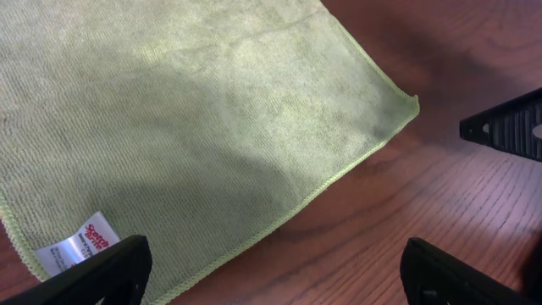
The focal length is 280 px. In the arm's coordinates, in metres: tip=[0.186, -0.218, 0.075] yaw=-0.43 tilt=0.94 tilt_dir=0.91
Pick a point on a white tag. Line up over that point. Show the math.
White tag: pixel (95, 237)
Where the gripper would land: (229, 264)
Gap right in the image ≈ -0.075 m
Gap up in the image ≈ 0.010 m
Image right, in the arm's axes = (cos(yaw), sin(yaw)) = (cos(-0.43), sin(-0.43)) = (0.909, -0.417)
Image up, in the arm's axes = (-sin(yaw), cos(yaw)) = (0.417, 0.909)
Move = gap right * image right + gap up * image up = -0.075 * (0.909, -0.417) + 0.010 * (0.417, 0.909) = (-0.064, 0.040) m
Goal = tip + move = (0.186, -0.218) + (-0.064, 0.040) = (0.122, -0.178) m
Length of the move = sqrt((-0.064)^2 + 0.040^2) = 0.075 m
Lined up before the move (within 0.02 m)? 0.075 >= 0.02, so no
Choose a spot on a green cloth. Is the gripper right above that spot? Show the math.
Green cloth: pixel (192, 109)
Where the gripper would land: (229, 264)
Gap right in the image ≈ -0.036 m
Gap up in the image ≈ 0.102 m
Image right, in the arm's axes = (cos(yaw), sin(yaw)) = (cos(-0.43), sin(-0.43)) = (0.909, -0.417)
Image up, in the arm's axes = (-sin(yaw), cos(yaw)) = (0.417, 0.909)
Move = gap right * image right + gap up * image up = -0.036 * (0.909, -0.417) + 0.102 * (0.417, 0.909) = (0.010, 0.108) m
Goal = tip + move = (0.186, -0.218) + (0.010, 0.108) = (0.196, -0.110) m
Length of the move = sqrt(0.010^2 + 0.108^2) = 0.108 m
Lined up (within 0.02 m)? 0.108 >= 0.02, so no
